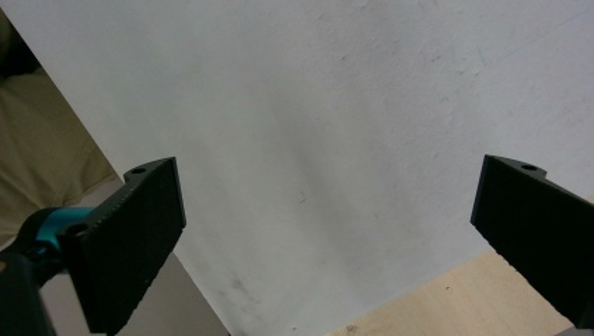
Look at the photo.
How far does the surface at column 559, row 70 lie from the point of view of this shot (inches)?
8.0 in
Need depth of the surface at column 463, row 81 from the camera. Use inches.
8.0 in
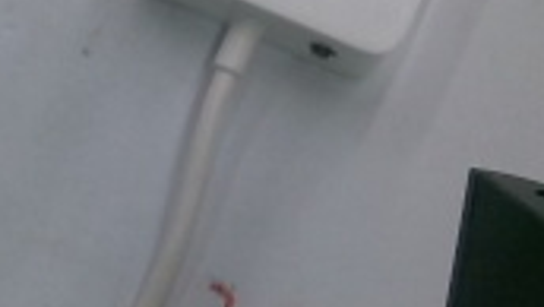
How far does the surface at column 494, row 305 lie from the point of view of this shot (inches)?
4.3 in
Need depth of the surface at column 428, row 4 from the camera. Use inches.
9.4 in
